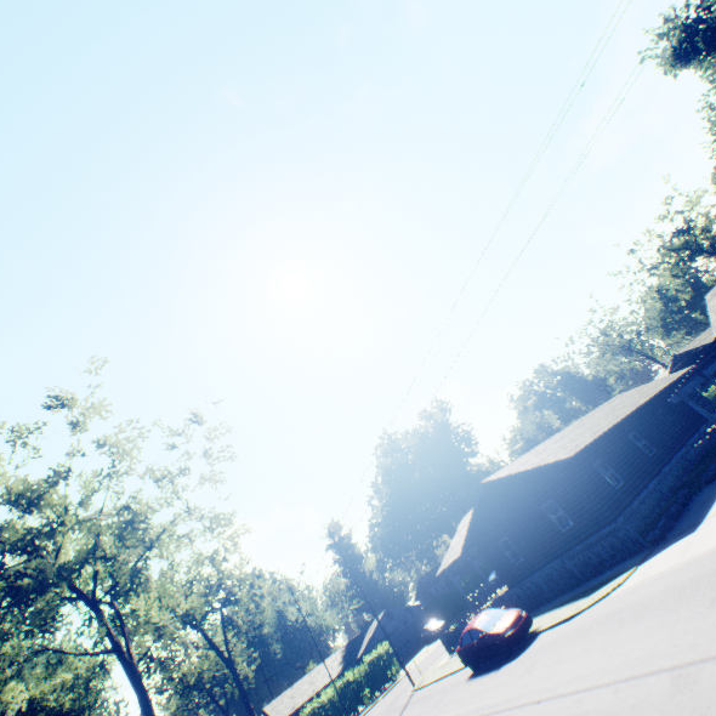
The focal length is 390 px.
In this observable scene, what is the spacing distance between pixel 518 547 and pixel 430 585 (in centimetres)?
4830

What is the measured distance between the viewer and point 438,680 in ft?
78.7

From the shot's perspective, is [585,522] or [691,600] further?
[585,522]

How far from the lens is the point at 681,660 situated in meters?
7.91

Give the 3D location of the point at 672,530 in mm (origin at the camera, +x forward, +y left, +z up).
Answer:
(15894, -12867, -7043)

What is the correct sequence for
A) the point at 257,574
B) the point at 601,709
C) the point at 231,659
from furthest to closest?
the point at 257,574, the point at 231,659, the point at 601,709

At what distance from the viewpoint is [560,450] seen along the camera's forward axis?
74.6 ft

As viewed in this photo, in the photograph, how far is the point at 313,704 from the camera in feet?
119

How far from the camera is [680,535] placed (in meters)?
14.6

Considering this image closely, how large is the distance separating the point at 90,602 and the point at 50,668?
165ft

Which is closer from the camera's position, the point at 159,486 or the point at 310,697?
the point at 159,486

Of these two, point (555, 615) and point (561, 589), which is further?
point (561, 589)

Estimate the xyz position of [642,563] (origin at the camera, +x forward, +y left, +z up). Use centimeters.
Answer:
(1483, -1082, -779)

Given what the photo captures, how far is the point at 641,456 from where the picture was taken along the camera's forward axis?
931 inches

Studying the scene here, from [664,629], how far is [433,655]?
31.8 metres

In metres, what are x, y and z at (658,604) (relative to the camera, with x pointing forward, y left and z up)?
(10.84, -8.32, -6.82)

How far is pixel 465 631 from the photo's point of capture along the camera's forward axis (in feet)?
64.3

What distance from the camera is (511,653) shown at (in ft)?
56.9

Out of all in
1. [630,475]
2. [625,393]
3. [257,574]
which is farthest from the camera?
[257,574]

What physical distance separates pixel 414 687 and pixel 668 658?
24773 mm

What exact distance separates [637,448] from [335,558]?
63641 millimetres

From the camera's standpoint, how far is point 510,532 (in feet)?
81.8

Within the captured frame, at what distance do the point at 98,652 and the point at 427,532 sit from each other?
5991 cm
